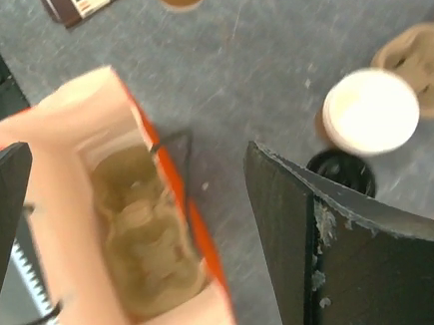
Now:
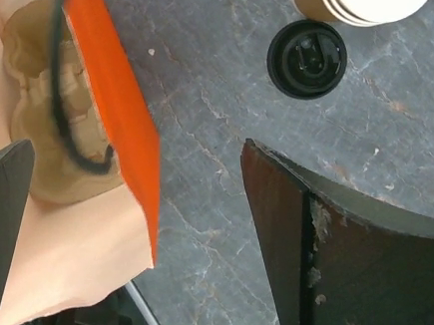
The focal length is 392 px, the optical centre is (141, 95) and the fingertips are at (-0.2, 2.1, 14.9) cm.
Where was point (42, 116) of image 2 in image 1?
[126, 243]
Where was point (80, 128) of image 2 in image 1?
[155, 252]
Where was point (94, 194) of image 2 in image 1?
[175, 305]
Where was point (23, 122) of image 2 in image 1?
[113, 249]
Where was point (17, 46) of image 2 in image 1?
[104, 189]
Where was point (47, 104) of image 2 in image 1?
[129, 233]
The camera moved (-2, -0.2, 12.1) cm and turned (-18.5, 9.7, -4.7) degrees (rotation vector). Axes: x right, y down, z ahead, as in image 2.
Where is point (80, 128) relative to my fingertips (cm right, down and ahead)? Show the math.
Match in image 1: (155, 252)
Lens distortion: small, but the shift is too small to rely on once the turn is undone
Depth by eye ≈ 34.9 cm
Right of the camera = (x - centre x) · depth / focal length = (80 - 141) · 34.9 / 392 = -5.4 cm
Down from the camera = (y - centre y) · depth / focal length = (128 - 95) · 34.9 / 392 = 2.9 cm
From the fingertips = (right, down, depth) - fingertips = (-5.4, 2.9, 34.9) - (-0.2, 2.1, 14.9) = (-5.2, 0.8, 20.0) cm
Between the fingers? no
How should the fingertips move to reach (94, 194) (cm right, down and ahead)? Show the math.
Match in image 1: (175, 305)
Lens distortion: too large to triangulate
Depth by eye ≈ 33.1 cm
Right of the camera = (x - centre x) · depth / focal length = (94 - 141) · 33.1 / 392 = -4.0 cm
Down from the camera = (y - centre y) · depth / focal length = (194 - 95) · 33.1 / 392 = 8.4 cm
From the fingertips = (right, down, depth) - fingertips = (-4.0, 8.4, 33.1) - (-0.2, 2.1, 14.9) = (-3.8, 6.3, 18.2) cm
Between the fingers? no
